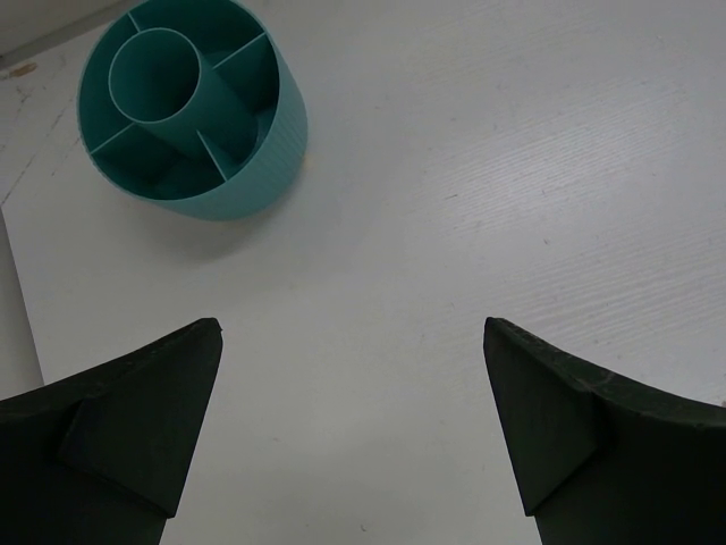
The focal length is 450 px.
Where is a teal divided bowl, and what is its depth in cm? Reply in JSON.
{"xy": [193, 119], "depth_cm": 28.0}
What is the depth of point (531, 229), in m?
0.349
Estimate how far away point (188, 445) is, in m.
0.126
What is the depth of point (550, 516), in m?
0.097
